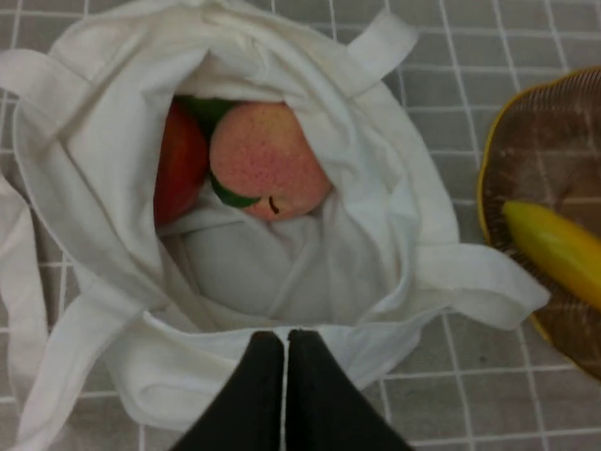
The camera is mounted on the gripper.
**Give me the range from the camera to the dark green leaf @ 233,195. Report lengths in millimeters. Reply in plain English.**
Along the camera's viewing axis, the dark green leaf @ 233,195 is 323 mm out.

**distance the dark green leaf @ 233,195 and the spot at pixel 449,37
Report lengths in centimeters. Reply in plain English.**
The actual distance between the dark green leaf @ 233,195 and the spot at pixel 449,37 is close to 27.3 cm.

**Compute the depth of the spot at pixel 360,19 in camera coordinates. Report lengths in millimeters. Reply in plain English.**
Looking through the camera, the spot at pixel 360,19 is about 475 mm away.

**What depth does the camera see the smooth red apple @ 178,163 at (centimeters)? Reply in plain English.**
The depth of the smooth red apple @ 178,163 is 29.7 cm.

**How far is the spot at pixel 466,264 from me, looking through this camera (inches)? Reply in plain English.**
The estimated depth of the spot at pixel 466,264 from the camera is 11.2 in.

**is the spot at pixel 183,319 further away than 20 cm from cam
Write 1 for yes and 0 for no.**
1

